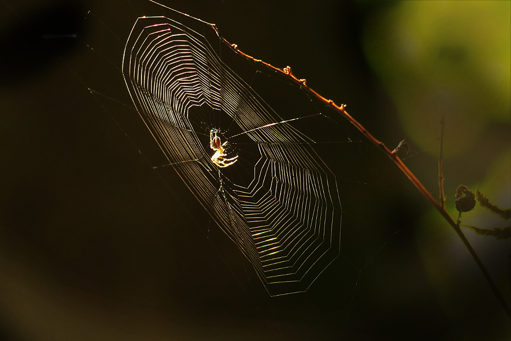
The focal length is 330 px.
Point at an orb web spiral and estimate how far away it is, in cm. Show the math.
Position in the image: (251, 131)
Endpoints: (139, 19), (321, 270)
Size in the image = √((321 - 139)² + (270 - 19)²) = 310 px
True size ≈ 17.0 cm
Distance = focal length × true size / size in the image = 330 × 17.0 / 310 = 18.1 cm
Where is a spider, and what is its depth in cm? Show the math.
Position in the image: (219, 151)
Endpoints: (210, 130), (227, 166)
Size in the image = √((227 - 210)² + (166 - 130)²) = 40 px
True size ≈ 2.3 cm
Distance = focal length × true size / size in the image = 330 × 2.3 / 40 = 19.0 cm
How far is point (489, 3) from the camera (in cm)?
10.6
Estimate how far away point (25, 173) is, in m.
0.183
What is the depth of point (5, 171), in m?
0.180
